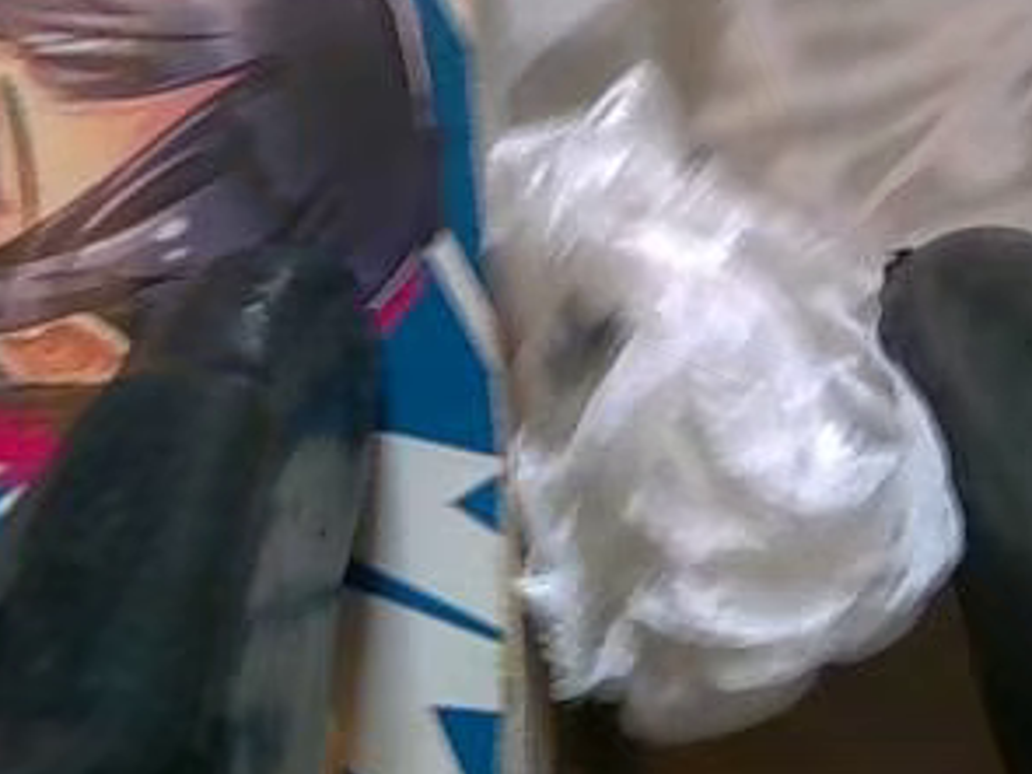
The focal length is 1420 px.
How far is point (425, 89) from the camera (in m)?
0.10
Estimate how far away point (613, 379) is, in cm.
9.4
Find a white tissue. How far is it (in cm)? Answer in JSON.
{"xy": [729, 478], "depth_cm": 8.9}
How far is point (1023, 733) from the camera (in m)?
0.09
